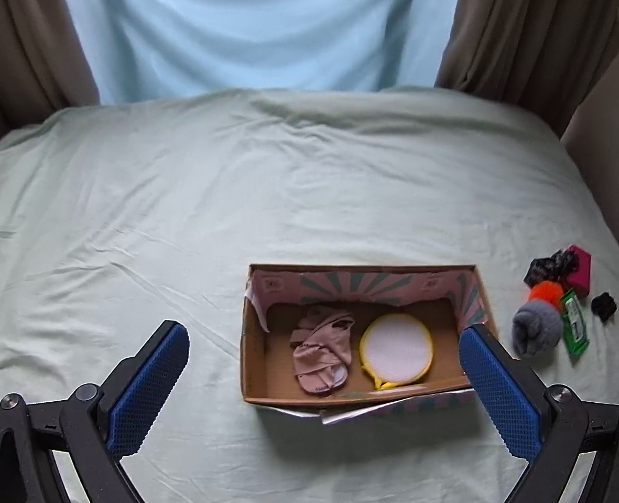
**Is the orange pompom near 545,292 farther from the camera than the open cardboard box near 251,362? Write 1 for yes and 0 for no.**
1

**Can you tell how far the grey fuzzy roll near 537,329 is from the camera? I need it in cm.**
It's 39.5 cm away.

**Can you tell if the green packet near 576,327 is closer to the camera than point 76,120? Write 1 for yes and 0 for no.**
1

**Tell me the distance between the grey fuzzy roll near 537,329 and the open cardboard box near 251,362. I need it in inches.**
It's about 16.4 in.

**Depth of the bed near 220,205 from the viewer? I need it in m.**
It's 0.577 m away.

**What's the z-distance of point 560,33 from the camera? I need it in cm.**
Close to 59.7 cm.

